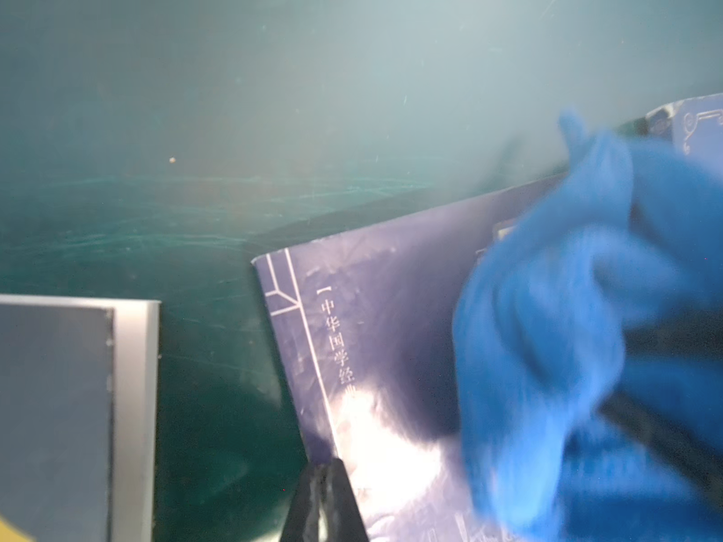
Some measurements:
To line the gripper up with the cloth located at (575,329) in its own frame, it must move four centimetres up.
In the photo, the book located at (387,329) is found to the right of the gripper.
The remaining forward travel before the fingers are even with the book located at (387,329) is two centimetres.
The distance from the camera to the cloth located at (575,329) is eight centimetres.
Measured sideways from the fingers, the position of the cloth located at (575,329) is six centimetres to the right.
